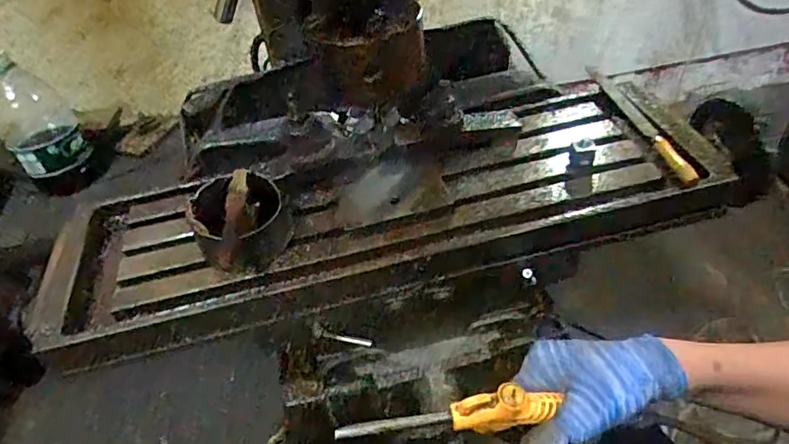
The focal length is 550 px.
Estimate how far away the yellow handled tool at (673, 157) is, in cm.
65.9
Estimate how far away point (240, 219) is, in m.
0.59
